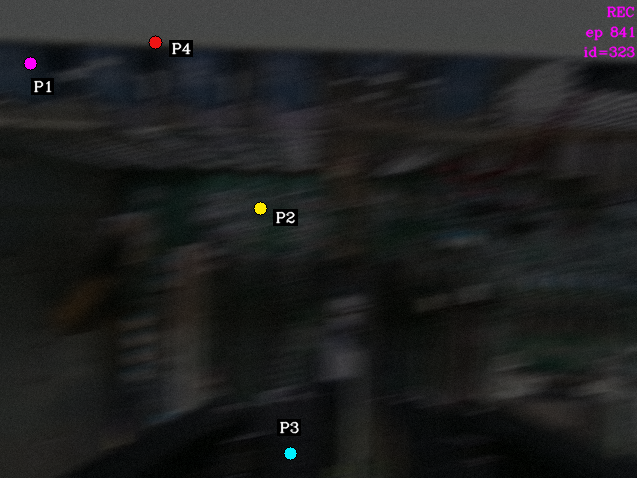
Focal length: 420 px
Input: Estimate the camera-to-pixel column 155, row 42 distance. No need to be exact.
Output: approx. 63 mm
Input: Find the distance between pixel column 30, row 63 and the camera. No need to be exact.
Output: approx. 89 mm
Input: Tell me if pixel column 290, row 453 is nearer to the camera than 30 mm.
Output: nope
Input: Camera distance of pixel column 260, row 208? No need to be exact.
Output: approx. 216 mm
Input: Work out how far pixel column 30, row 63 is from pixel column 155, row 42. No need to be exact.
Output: approx. 47 mm
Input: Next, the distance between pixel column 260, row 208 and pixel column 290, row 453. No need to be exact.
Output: approx. 150 mm
